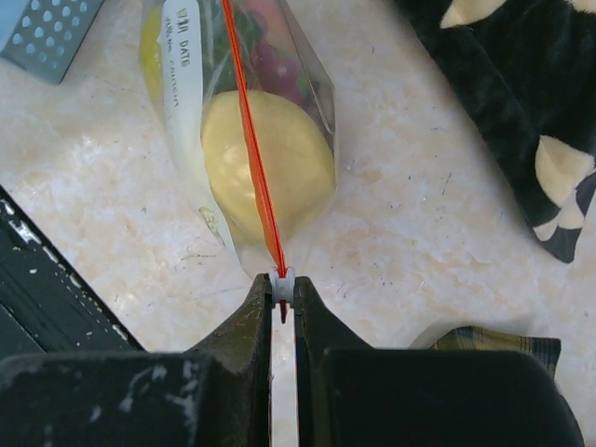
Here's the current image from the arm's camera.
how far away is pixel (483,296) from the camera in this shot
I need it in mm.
371 mm.
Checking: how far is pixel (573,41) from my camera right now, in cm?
25.2 cm.
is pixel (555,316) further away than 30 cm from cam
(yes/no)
Yes.
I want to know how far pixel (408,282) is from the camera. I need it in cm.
36.5 cm.
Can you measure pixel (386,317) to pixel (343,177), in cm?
14.5 cm.
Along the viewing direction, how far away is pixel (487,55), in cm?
29.3 cm.
